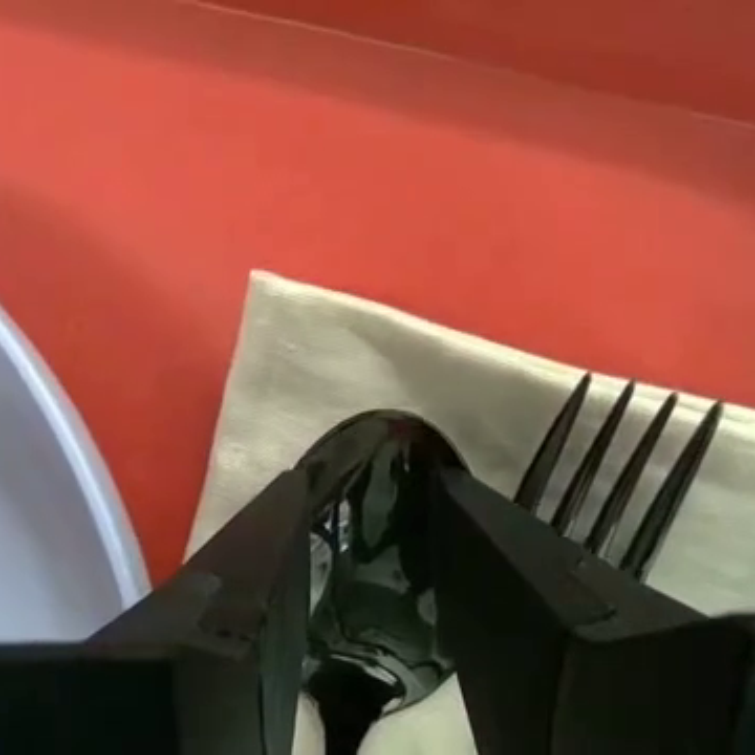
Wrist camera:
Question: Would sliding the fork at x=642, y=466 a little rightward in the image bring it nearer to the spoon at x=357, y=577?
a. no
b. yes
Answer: a

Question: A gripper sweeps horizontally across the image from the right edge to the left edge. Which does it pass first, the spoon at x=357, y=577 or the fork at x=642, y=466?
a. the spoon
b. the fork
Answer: b

